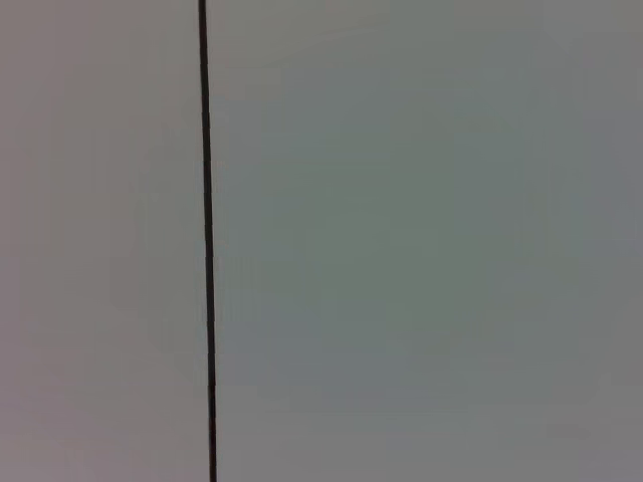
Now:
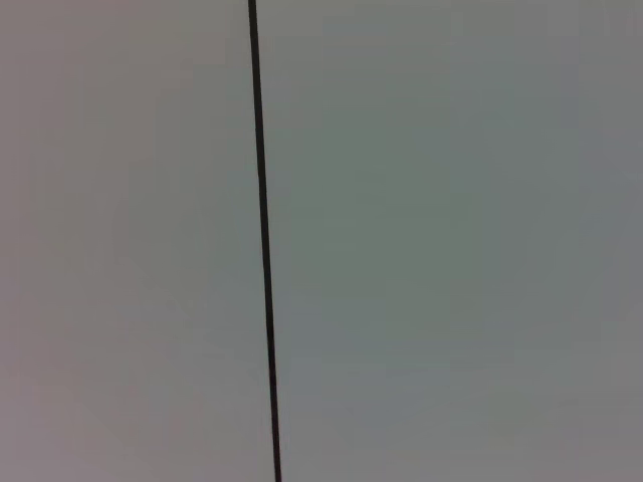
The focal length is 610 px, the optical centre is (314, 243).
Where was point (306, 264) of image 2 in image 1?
[250, 323]
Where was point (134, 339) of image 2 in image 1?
[70, 398]
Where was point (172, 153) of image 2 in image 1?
[117, 209]
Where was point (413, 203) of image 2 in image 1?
[357, 265]
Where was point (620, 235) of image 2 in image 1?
[556, 302]
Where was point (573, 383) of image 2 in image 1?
[511, 446]
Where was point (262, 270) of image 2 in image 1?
[205, 329]
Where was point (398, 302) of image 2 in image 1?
[341, 363]
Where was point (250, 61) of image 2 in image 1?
[200, 123]
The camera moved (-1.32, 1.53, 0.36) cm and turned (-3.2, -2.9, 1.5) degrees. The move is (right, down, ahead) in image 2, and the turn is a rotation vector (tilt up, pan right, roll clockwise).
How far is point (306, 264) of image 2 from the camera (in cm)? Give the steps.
In image 1: (250, 323)
Lens distortion: small
Corrected for the turn = (250, 323) rotated by (3.2, 2.9, -1.5) degrees = (283, 290)
Shift in y = 290 - 264 = 26 px
Pixels from centre = 290 - 243 = 47 px
Depth = (focal length * move down - pixels from centre * move ahead) / shift = (610 * 1.53 - 47 * 0.36) / 26 = (933.3 - 16.92) / 26 = 916.38 / 26 = 35.2 cm
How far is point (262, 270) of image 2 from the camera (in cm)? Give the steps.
In image 1: (205, 329)
Lens distortion: small
Corrected for the turn = (205, 329) rotated by (3.2, 2.9, -1.5) degrees = (239, 296)
Shift in y = 296 - 270 = 26 px
Pixels from centre = 296 - 243 = 53 px
Depth = (focal length * move down - pixels from centre * move ahead) / shift = (610 * 1.53 - 53 * 0.36) / 26 = (933.3 - 19.08) / 26 = 914.22 / 26 = 35.2 cm
